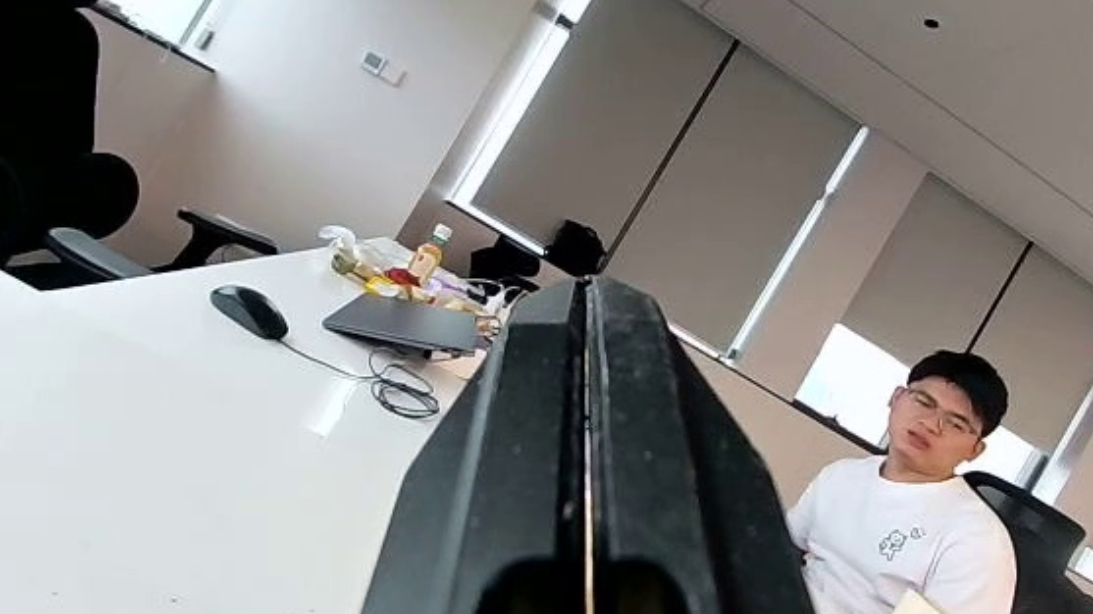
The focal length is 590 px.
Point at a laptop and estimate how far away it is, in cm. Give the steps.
Pixel: (389, 322)
Edge pixels: (336, 312), (477, 338)
Span in the image = √((477 - 336)² + (338 - 312)²) = 143 px
Actual span ≈ 23.5 cm
Depth = focal length × actual span / span in the image = 590 × 23.5 / 143 = 97.0 cm
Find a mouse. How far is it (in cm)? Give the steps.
Pixel: (246, 305)
Edge pixels: (220, 289), (285, 332)
Span in the image = √((285 - 220)² + (332 - 289)²) = 78 px
Actual span ≈ 9.5 cm
Depth = focal length × actual span / span in the image = 590 × 9.5 / 78 = 71.9 cm
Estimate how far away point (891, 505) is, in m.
1.260
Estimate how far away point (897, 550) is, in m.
1.187
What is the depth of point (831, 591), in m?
1.264
